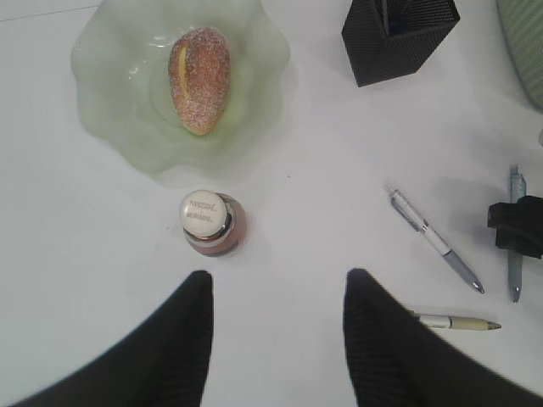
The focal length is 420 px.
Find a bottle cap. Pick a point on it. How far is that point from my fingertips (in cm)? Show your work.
Where the fingertips would meet: pixel (279, 299), depth ≈ 12.0 cm
Bottle cap: pixel (202, 211), depth ≈ 28.6 cm
Forward = object depth − fingertip depth = 28.6 − 12.0 = 16.6 cm
Right of the fingertips ≈ -5.0 cm
Down from the fingertips ≈ -1.7 cm
Total distance = √(forward² + right² + down²) = √(16.6² + (-5.0)² + (-1.7)²) = 17.4 cm
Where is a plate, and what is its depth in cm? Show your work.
Location: (121, 50)
Opposite edges: (76, 86), (280, 86)
Span in the image = 280 − 76 = 204 px
Physical span ≈ 20.4 cm
Distance = focal length × physical span ÷ span in the image = 420 × 20.4 ÷ 204 = 42.0 cm
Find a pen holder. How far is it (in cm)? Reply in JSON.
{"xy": [376, 51], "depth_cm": 40.8}
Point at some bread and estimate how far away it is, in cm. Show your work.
Location: (198, 67)
Opposite edges: (198, 28), (198, 134)
Span in the image = 134 − 28 = 106 px
Physical span ≈ 10.9 cm
Distance = focal length × physical span ÷ span in the image = 420 × 10.9 ÷ 106 = 43.2 cm
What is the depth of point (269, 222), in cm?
45.4
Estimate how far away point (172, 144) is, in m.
0.46
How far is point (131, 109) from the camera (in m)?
0.46
